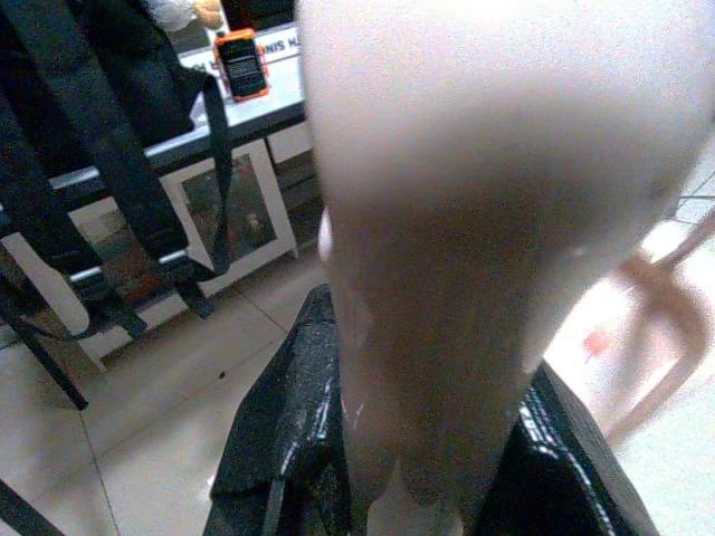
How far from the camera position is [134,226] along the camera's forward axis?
0.440 m

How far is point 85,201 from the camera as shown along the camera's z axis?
19.07 inches

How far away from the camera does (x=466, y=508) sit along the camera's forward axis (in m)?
0.061

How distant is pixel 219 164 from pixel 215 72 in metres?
0.194

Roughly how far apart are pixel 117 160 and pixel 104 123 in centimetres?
3.3

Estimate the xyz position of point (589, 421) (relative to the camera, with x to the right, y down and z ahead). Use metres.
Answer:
(0.031, 0.021, 0.061)

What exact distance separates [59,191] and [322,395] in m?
0.516

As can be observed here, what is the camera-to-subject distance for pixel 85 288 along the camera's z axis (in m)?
0.442

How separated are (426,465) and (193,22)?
0.639 metres

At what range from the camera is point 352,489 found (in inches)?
2.50

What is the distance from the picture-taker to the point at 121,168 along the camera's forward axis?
413 millimetres

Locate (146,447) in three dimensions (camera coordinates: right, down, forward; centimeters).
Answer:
(-46.0, 38.4, 96.8)

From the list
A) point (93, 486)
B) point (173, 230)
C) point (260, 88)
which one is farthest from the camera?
point (93, 486)

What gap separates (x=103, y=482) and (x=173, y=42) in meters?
0.843

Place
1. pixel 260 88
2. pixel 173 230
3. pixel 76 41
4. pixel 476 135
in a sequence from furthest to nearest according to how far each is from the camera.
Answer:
1. pixel 260 88
2. pixel 173 230
3. pixel 76 41
4. pixel 476 135

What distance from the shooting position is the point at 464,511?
61mm

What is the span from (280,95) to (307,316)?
630mm

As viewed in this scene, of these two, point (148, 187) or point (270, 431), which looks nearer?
point (270, 431)

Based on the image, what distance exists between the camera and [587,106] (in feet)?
0.138

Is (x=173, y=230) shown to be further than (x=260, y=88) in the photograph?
No

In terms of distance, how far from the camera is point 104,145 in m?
0.398

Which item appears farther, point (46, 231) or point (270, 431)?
point (46, 231)

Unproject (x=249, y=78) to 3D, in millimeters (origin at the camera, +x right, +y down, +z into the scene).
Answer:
(-161, -273, 653)
